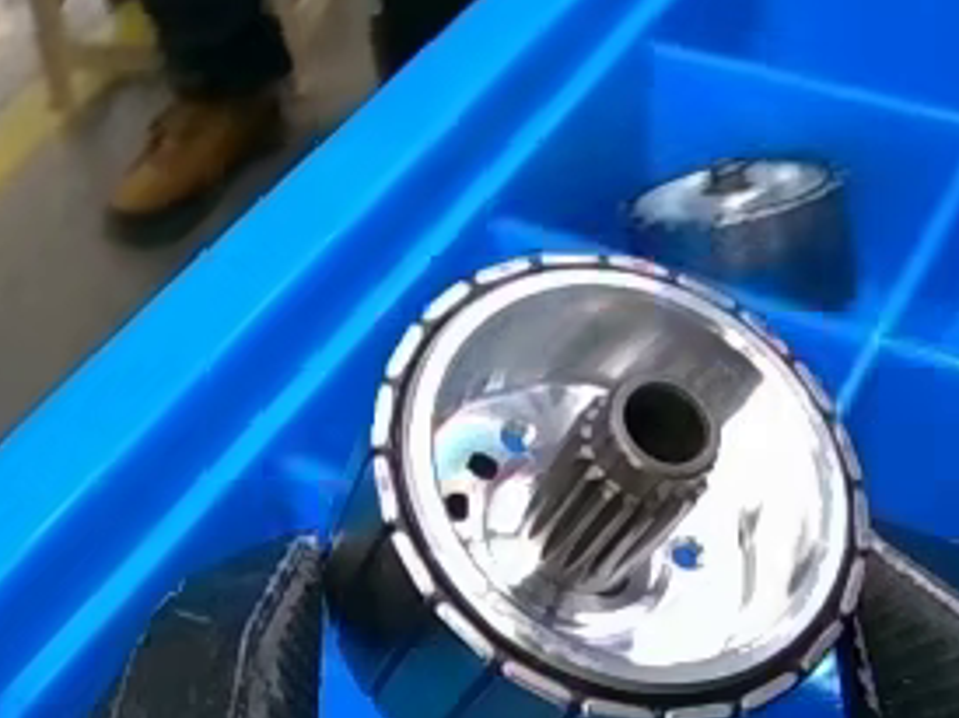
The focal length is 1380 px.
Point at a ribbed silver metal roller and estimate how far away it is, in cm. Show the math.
Pixel: (596, 548)
Opposite edges: (364, 461), (852, 611)
Apparent span = sqrt((852 - 364)**2 + (611 - 461)**2) = 511 px
Actual span ~ 3.3 cm
Distance = focal length * actual span / apparent span = 1380 * 3.3 / 511 = 8.9 cm
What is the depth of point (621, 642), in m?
0.09
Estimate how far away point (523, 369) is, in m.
0.10
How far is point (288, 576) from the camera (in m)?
0.09
